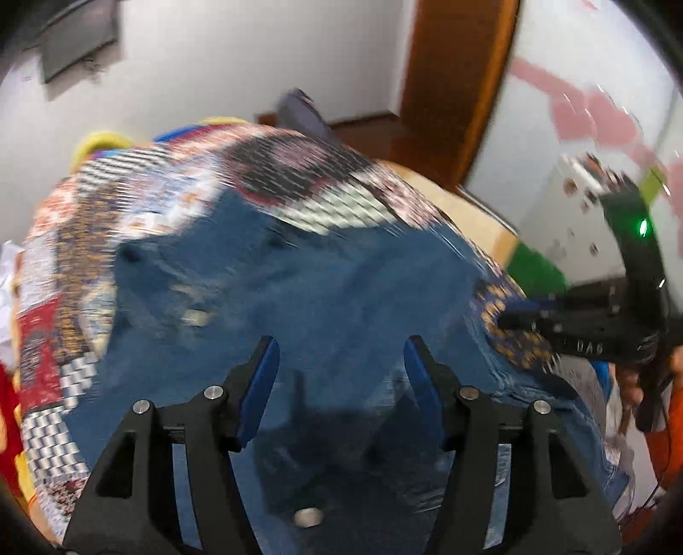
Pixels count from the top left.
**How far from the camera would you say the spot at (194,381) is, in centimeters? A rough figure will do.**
20

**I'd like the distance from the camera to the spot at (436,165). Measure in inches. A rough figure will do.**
62

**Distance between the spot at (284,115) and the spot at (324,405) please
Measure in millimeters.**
1506

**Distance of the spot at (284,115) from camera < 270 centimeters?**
Yep.

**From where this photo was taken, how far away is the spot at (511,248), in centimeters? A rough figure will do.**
31

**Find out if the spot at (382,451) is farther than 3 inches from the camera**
Yep.

